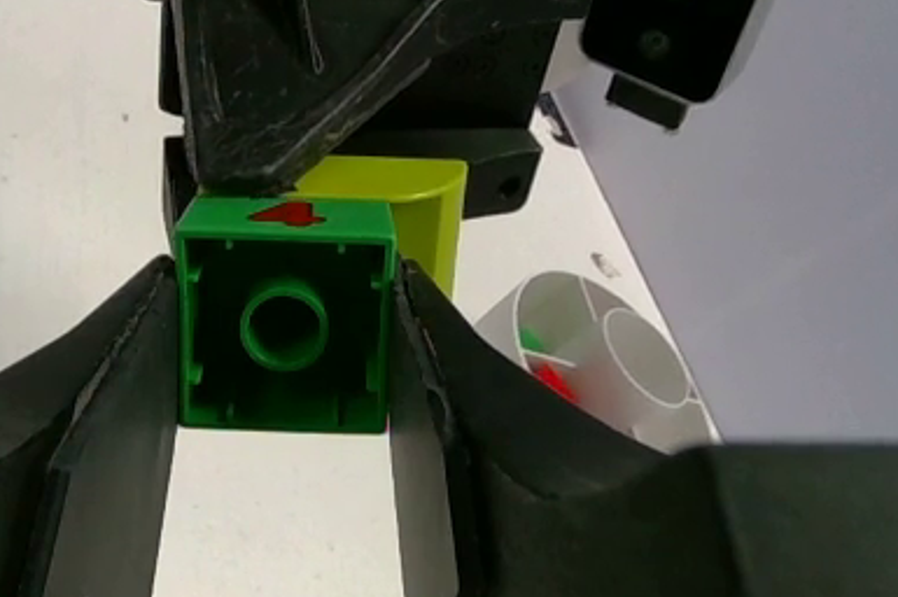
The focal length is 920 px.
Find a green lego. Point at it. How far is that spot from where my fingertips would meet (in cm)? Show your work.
Where the fingertips would meet: at (286, 281), depth ~ 14.9 cm
Green lego: at (285, 276), depth ~ 13.3 cm
Ahead = object depth - fingertip depth = 13.3 - 14.9 = -1.6 cm
Right of the fingertips ~ 0.1 cm
Down from the fingertips ~ -0.2 cm
Distance = sqrt(ahead**2 + right**2 + down**2) = sqrt((-1.6)**2 + 0.1**2 + (-0.2)**2) = 1.6 cm
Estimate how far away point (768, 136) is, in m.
0.75
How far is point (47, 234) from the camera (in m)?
0.49
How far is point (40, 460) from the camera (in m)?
0.08
